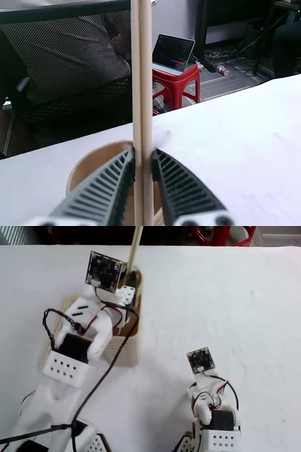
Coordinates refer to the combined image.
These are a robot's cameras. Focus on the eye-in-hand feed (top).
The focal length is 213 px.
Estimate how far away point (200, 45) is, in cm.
211.5
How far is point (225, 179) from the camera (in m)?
0.356
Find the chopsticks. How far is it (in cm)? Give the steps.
Position in the image: (141, 71)
Edges: (132, 113), (152, 113)
Size in the image = 152 - 132 = 20 px
Actual size ≈ 1.2 cm
Distance = focal length · actual size / size in the image = 213 · 1.2 / 20 = 12.8 cm
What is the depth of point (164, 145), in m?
0.417
